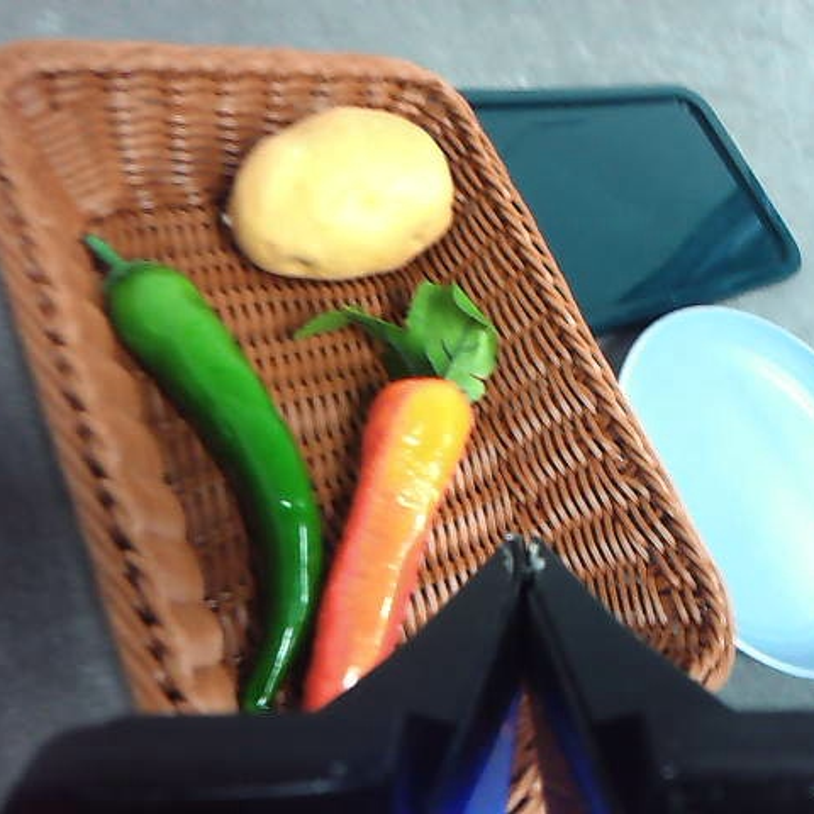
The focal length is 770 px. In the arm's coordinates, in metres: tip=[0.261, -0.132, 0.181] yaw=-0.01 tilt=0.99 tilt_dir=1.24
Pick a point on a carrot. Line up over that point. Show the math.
Carrot: pixel (394, 518)
Going straight down, the gripper lands at: (306, 732)
Offset right in the picture ≈ 0.010 m
Offset up in the picture ≈ 0.062 m
Picture right, in the arm's axes = (cos(yaw), sin(yaw)) = (cos(-0.01), sin(-0.01)) = (1.000, -0.010)
Picture up, in the arm's axes = (-sin(yaw), cos(yaw)) = (0.010, 1.000)
Move = offset right × picture right + offset up × picture up = 0.010 × (1.000, -0.010) + 0.062 × (0.010, 1.000) = (0.011, 0.062) m
Goal = tip + move = (0.261, -0.132) + (0.011, 0.062) = (0.272, -0.070) m
Distance to move = √(0.011² + 0.062²) = 0.063 m
Lined up before the move (within 0.02 m)? 0.063 ≥ 0.02, so no
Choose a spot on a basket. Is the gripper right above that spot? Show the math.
Basket: pixel (596, 460)
Going straight down, the gripper lands at: (306, 732)
Offset right in the picture ≈ 0.092 m
Offset up in the picture ≈ 0.103 m
Picture right, in the arm's axes = (cos(yaw), sin(yaw)) = (cos(-0.01), sin(-0.01)) = (1.000, -0.010)
Picture up, in the arm's axes = (-sin(yaw), cos(yaw)) = (0.010, 1.000)
Move = offset right × picture right + offset up × picture up = 0.092 × (1.000, -0.010) + 0.103 × (0.010, 1.000) = (0.093, 0.102) m
Goal = tip + move = (0.261, -0.132) + (0.093, 0.102) = (0.354, -0.030) m
Distance to move = √(0.093² + 0.102²) = 0.138 m
Lined up (within 0.02 m)? 0.138 ≥ 0.02, so no
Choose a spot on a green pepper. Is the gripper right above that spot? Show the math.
Green pepper: pixel (231, 426)
Going straight down, the gripper lands at: (306, 732)
Offset right in the picture ≈ -0.048 m
Offset up in the picture ≈ 0.086 m
Picture right, in the arm's axes = (cos(yaw), sin(yaw)) = (cos(-0.01), sin(-0.01)) = (1.000, -0.010)
Picture up, in the arm's axes = (-sin(yaw), cos(yaw)) = (0.010, 1.000)
Move = offset right × picture right + offset up × picture up = -0.048 × (1.000, -0.010) + 0.086 × (0.010, 1.000) = (-0.047, 0.086) m
Goal = tip + move = (0.261, -0.132) + (-0.047, 0.086) = (0.214, -0.046) m
Distance to move = √((-0.047)² + 0.086²) = 0.098 m
Lined up (within 0.02 m)? 0.098 ≥ 0.02, so no
